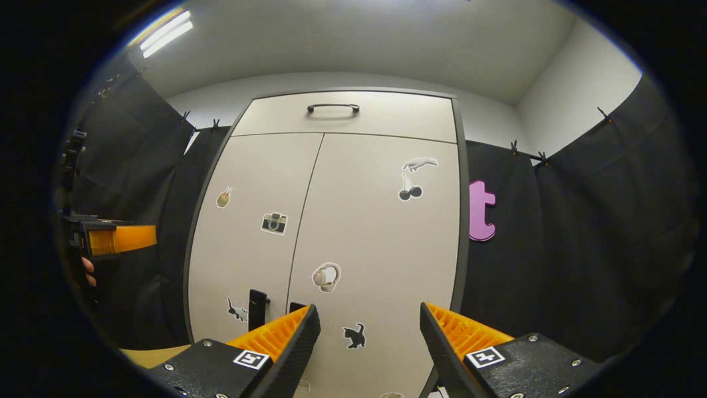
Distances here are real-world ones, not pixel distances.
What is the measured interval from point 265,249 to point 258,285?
68 millimetres

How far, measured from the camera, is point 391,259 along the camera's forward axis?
0.30 m

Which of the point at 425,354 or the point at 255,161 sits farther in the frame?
the point at 255,161

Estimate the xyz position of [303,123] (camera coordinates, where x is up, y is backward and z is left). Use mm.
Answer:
(181, -416, 107)

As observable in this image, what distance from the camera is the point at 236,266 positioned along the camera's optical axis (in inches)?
12.02

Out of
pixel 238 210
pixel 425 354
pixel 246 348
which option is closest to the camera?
pixel 246 348

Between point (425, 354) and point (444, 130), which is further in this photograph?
point (444, 130)

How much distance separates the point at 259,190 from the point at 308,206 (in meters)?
0.10

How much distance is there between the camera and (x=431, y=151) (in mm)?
371

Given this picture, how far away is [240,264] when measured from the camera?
307 millimetres

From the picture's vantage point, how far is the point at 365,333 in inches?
10.44

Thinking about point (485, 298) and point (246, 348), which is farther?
point (485, 298)

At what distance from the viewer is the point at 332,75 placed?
1.69m

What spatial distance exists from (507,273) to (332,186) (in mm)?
773

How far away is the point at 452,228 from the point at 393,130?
238mm

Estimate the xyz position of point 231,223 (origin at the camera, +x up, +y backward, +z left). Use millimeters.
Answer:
(-48, -332, 217)

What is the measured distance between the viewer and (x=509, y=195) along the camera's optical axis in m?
0.77

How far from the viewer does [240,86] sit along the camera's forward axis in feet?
5.16

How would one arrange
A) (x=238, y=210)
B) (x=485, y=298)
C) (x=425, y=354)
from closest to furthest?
(x=425, y=354), (x=238, y=210), (x=485, y=298)

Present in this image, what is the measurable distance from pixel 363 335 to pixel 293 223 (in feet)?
0.76

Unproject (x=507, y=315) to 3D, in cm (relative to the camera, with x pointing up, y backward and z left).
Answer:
(-51.3, -54.3, -59.0)

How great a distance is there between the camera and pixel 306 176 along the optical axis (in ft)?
1.20

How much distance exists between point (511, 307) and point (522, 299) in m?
0.07
